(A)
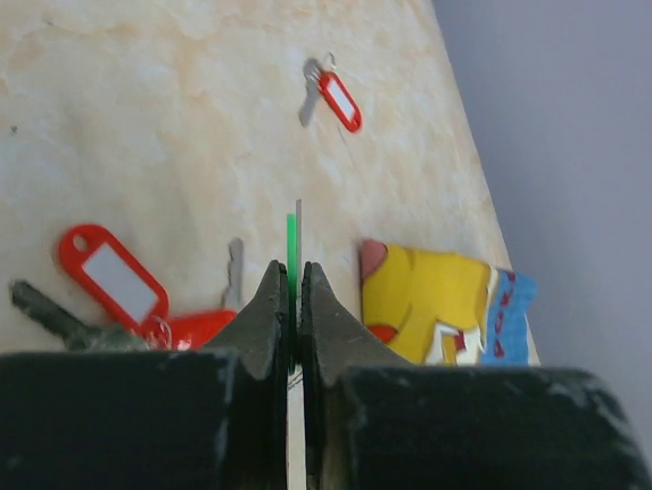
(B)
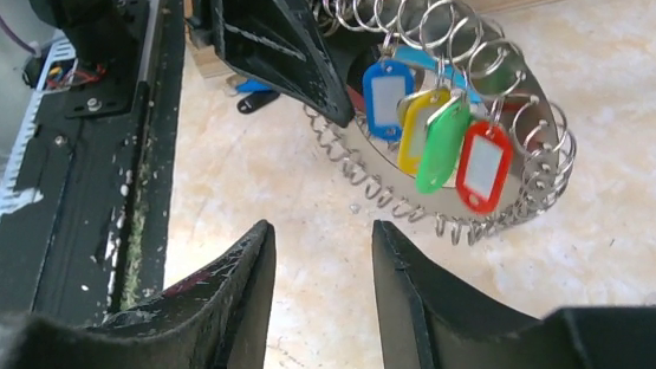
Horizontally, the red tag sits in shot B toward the right.
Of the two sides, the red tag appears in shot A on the left.
